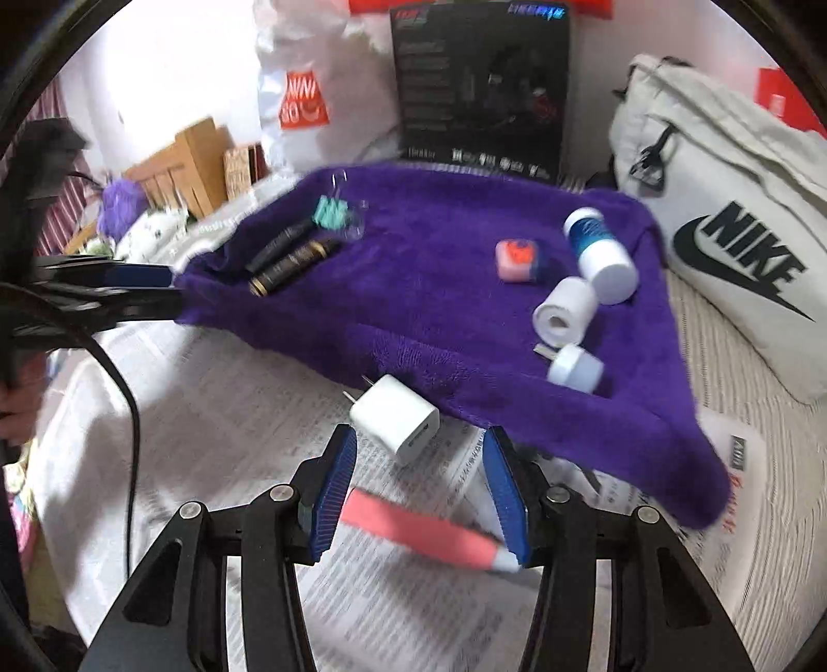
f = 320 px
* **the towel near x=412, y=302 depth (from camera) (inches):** 8
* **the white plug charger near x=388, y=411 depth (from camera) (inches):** 5
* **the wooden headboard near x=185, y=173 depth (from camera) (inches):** 26
